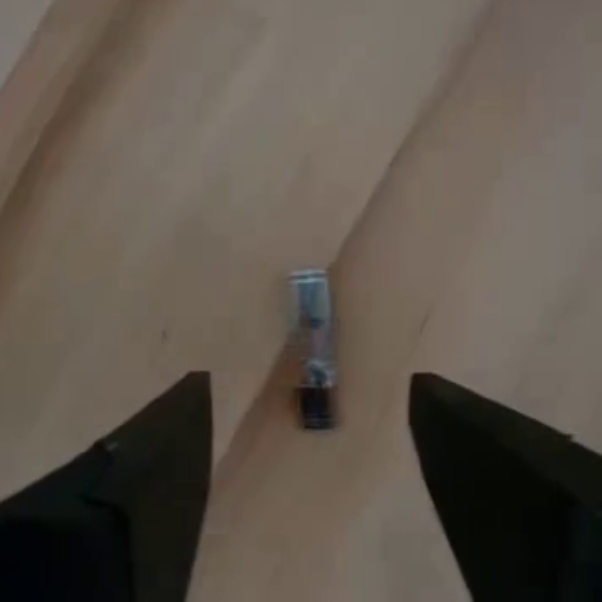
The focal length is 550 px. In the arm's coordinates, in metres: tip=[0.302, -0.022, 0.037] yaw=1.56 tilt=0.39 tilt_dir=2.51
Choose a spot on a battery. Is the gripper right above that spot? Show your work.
Battery: pixel (312, 351)
Spot straight below the gripper: (264, 366)
Error right in the image ≈ 0.014 m
Error up in the image ≈ 0.004 m
Image right, in the arm's axes = (cos(yaw), sin(yaw)) = (cos(1.56), sin(1.56)) = (0.011, 1.000)
Image up, in the arm's axes = (-sin(yaw), cos(yaw)) = (-1.000, 0.011)
Move = error right · image right + error up · image up = 0.014 · (0.011, 1.000) + 0.004 · (-1.000, 0.011) = (-0.004, 0.014) m
Target = tip + move = (0.302, -0.022) + (-0.004, 0.014) = (0.298, -0.008) m
Length of the move = √((-0.004)² + 0.014²) = 0.015 m
Lined up (within 0.02 m)? 0.015 < 0.02, so yes
